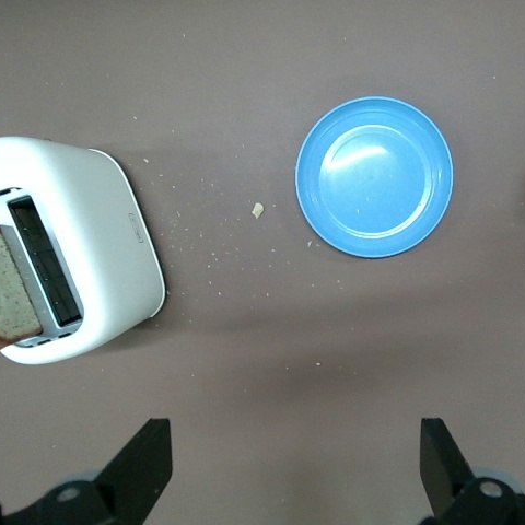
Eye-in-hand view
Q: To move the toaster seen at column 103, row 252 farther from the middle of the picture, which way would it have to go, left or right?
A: left
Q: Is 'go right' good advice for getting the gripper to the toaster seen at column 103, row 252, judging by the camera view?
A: no
